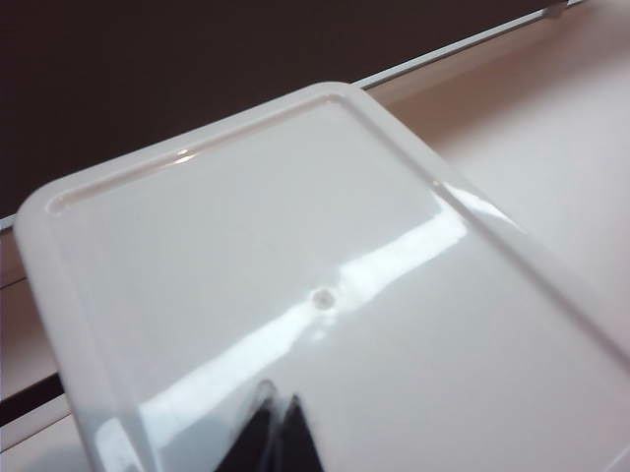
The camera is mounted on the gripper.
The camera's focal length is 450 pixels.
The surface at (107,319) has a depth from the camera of 11 centimetres.
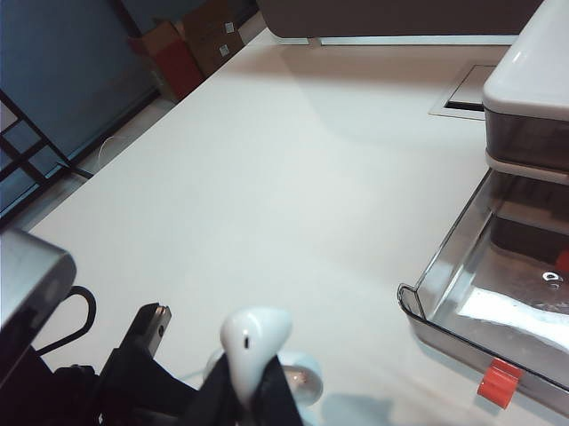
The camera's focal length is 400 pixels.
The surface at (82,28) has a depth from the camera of 256 centimetres.
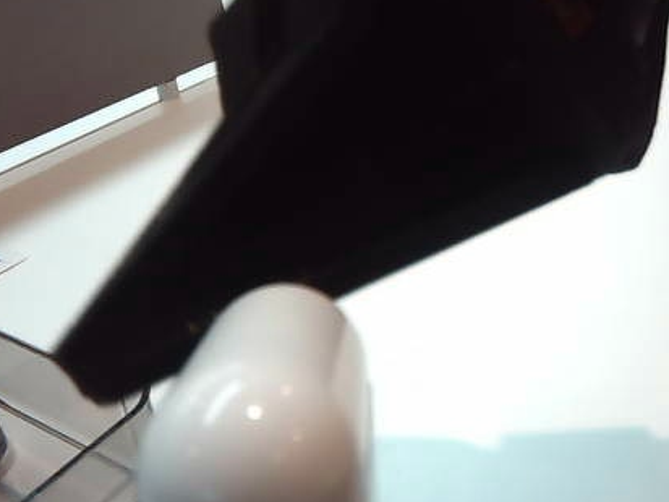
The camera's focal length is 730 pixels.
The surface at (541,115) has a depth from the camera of 11 centimetres.
